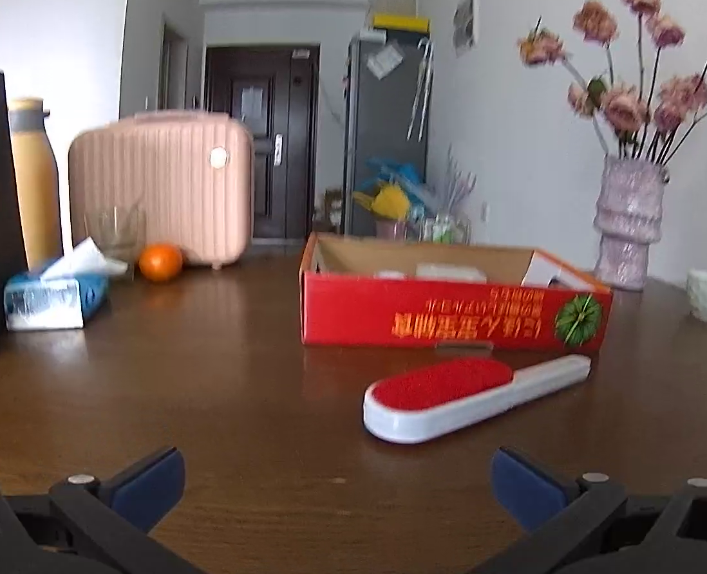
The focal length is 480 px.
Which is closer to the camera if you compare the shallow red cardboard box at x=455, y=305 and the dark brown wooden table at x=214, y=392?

the dark brown wooden table

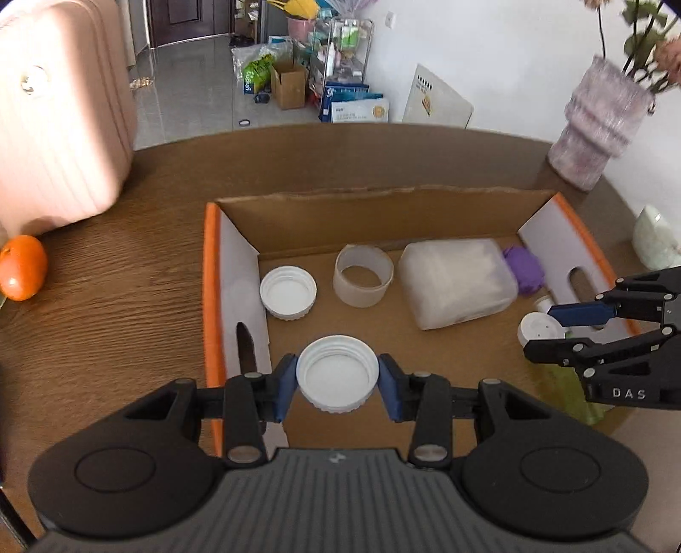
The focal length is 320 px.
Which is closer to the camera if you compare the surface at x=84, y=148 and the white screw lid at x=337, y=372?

the white screw lid at x=337, y=372

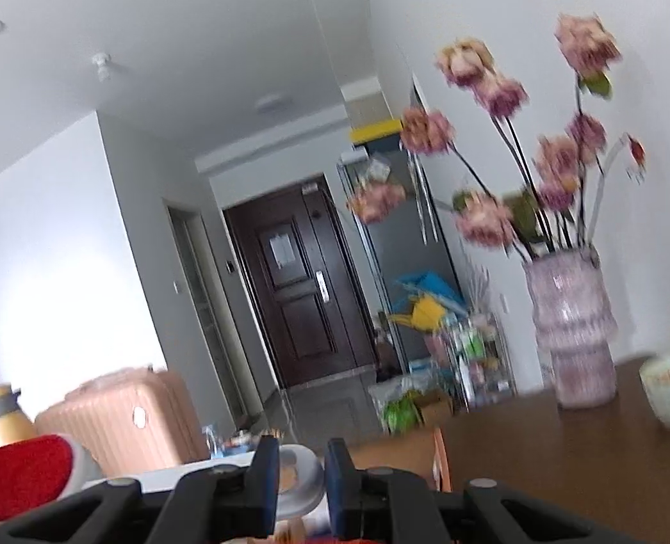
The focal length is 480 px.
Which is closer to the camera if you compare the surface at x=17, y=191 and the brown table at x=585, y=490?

the brown table at x=585, y=490

